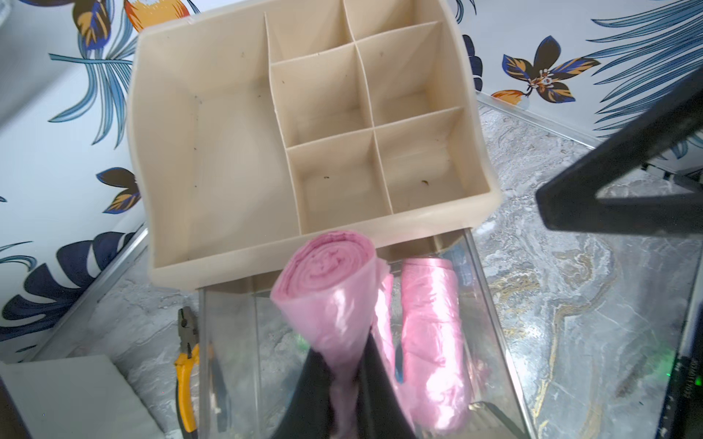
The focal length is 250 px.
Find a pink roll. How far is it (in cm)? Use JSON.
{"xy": [327, 281], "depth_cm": 8.1}
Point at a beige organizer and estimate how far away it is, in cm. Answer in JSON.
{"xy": [212, 152], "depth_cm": 19.3}
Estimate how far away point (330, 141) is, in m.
0.146
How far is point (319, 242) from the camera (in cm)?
9.9
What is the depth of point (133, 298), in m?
0.402
